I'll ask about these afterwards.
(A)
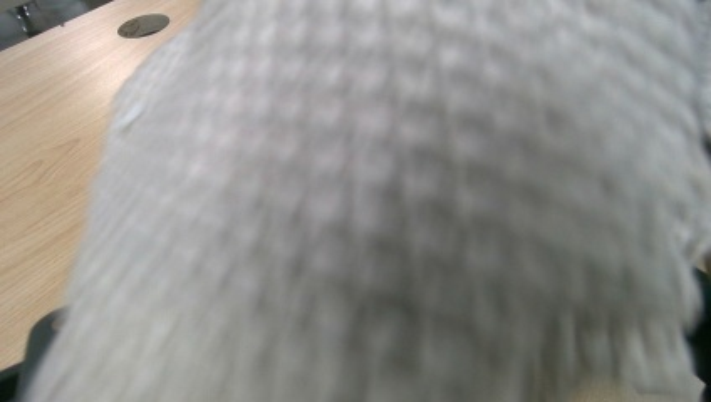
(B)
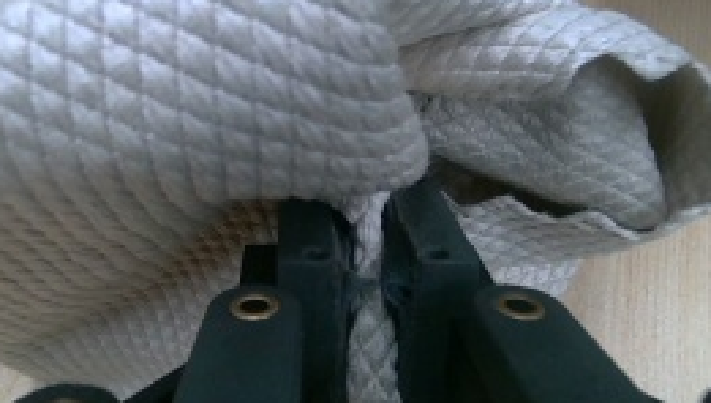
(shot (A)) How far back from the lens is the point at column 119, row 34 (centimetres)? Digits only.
35.1
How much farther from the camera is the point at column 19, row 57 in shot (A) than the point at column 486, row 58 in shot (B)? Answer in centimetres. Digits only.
24.8
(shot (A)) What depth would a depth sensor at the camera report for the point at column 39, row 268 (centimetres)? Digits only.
18.9
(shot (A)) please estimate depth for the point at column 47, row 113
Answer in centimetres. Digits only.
27.5
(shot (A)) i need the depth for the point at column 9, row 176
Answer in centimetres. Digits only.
23.4
